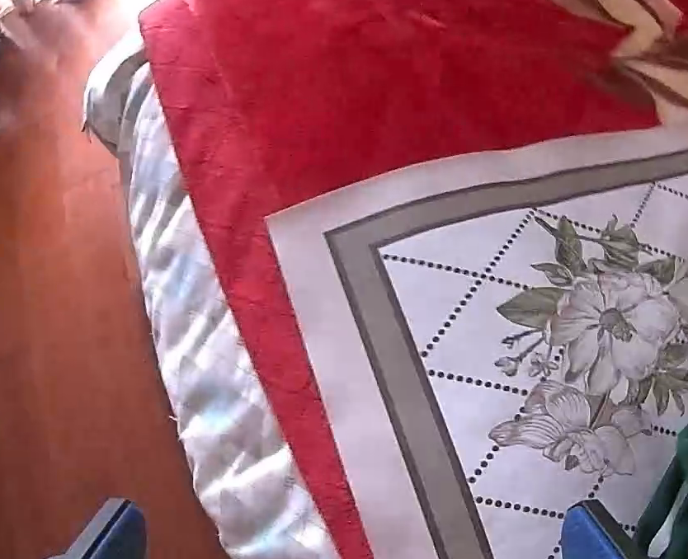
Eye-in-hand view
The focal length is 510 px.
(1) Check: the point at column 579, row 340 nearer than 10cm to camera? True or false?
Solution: false
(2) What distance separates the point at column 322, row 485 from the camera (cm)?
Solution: 22.8cm
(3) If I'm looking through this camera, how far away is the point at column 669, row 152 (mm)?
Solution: 302mm
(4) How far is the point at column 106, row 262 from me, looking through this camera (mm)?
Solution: 820mm
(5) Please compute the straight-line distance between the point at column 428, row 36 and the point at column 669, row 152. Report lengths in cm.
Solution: 18.9cm
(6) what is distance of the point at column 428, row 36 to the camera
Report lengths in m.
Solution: 0.330m
